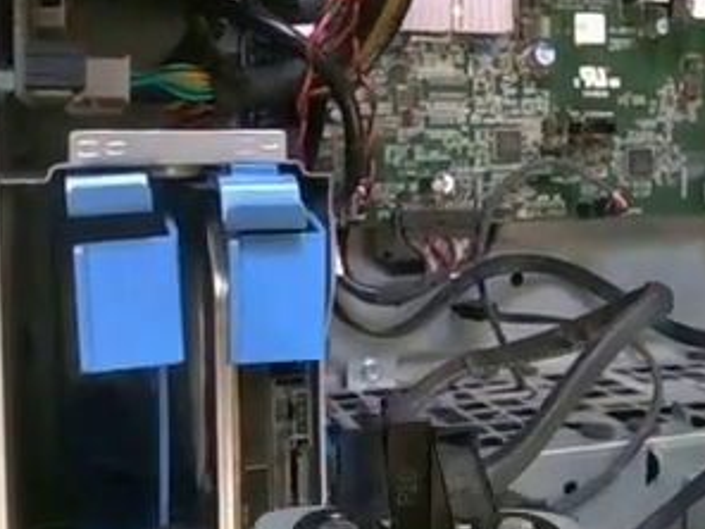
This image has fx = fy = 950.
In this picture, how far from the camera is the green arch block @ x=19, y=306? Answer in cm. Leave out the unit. not in the image
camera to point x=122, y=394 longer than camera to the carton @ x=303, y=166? not visible
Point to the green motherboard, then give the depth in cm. x=522, y=108, 35.9 centimetres
